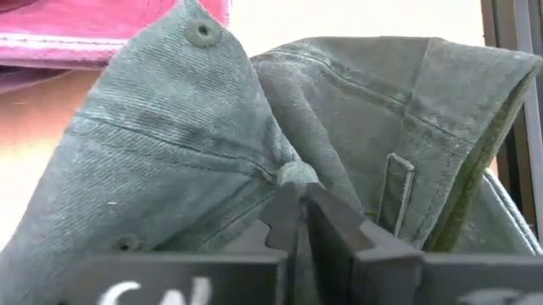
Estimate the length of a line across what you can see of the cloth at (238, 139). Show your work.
Real size: about 16.0 cm
Opposite edges: (51, 159), (517, 111)
Size in the image = sqrt((517 - 51)^2 + (159 - 111)^2) = 468 px
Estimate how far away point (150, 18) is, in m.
0.118
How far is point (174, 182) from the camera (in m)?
0.099
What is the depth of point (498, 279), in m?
0.034
